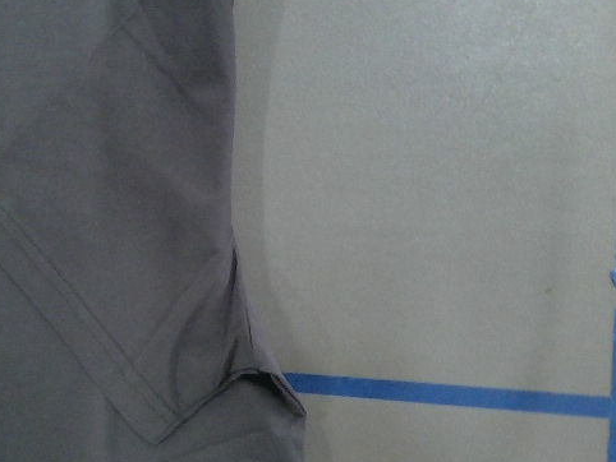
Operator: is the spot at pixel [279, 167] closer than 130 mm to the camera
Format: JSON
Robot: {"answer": false}
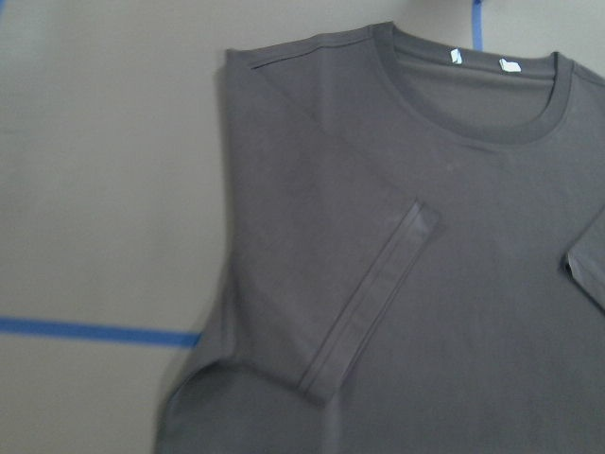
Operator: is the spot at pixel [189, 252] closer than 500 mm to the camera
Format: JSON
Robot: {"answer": true}
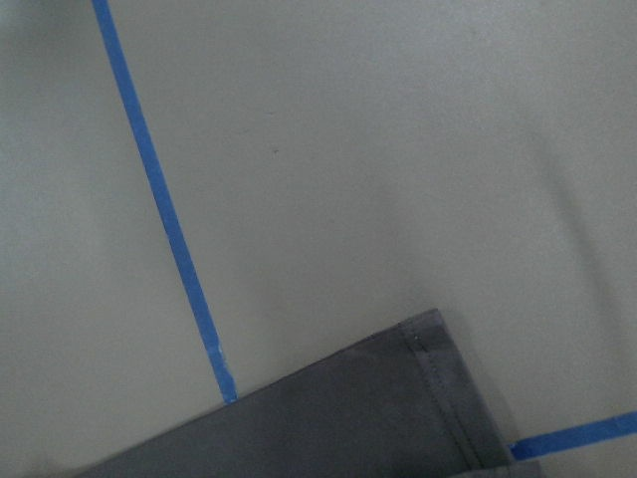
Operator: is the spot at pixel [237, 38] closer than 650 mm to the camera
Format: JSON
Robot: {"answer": true}
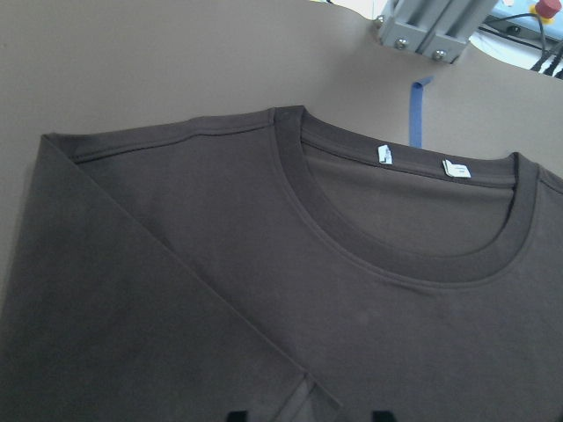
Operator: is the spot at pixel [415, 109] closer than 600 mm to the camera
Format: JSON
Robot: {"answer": true}
